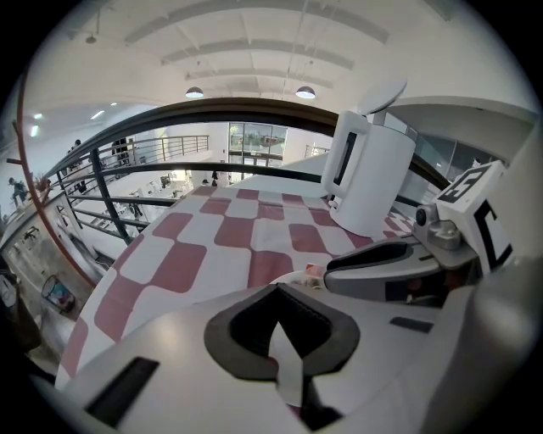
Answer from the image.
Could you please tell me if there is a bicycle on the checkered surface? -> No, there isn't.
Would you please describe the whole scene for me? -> A gripper reaches over a table covered with a red and white checkered cloth, where a white kettle stands with its lid open. Behind the table is a dark railing overlooking a bright, open indoor space. The ceiling is white with curved beams and hanging lamps.
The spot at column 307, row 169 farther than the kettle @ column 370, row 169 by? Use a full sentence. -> The distance from the camera to the spot at column 307, row 169 exceeds that to the kettle @ column 370, row 169 by 65.4 inches.
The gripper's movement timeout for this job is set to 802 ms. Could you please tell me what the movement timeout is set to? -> The movement timeout is set to 802 ms.
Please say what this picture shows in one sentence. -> A wide-angle view from a gripper shows a white kettle with an open lid on a checkered tablecloth, beside a railing in a bright building.
